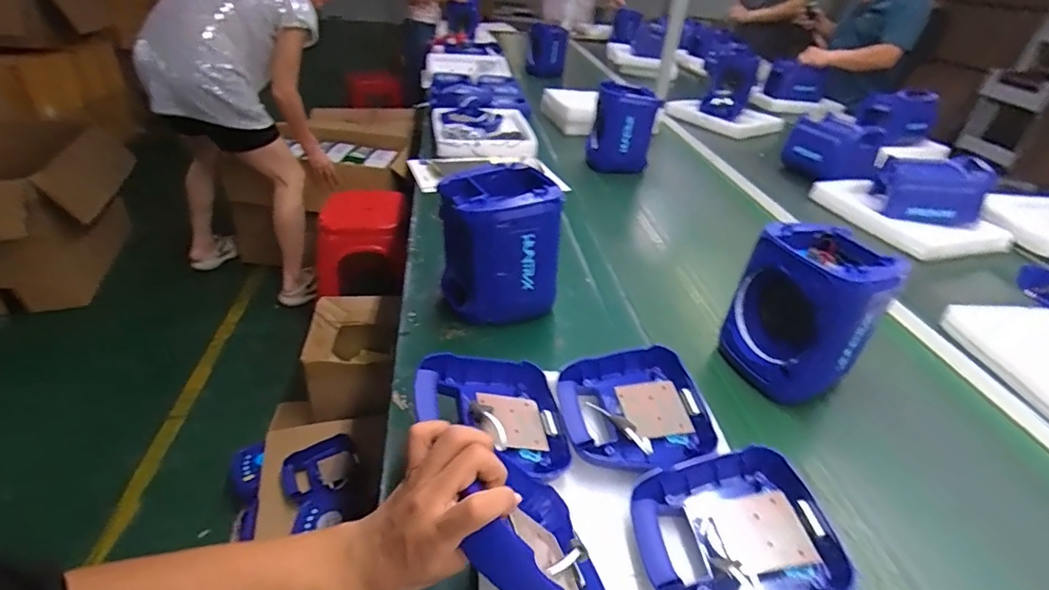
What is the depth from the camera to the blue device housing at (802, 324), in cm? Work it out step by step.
Opposite edges: (846, 230), (763, 395)
Physical size parallel to the image plane: about 27.2 cm
Size in the image = sqrt((846 - 763)^2 + (395 - 230)^2) = 185 px
Focal length: about 520 px
Distance from the camera = focal length * physical size / size in the image = 520 * 27.2 / 185 = 76.5 cm
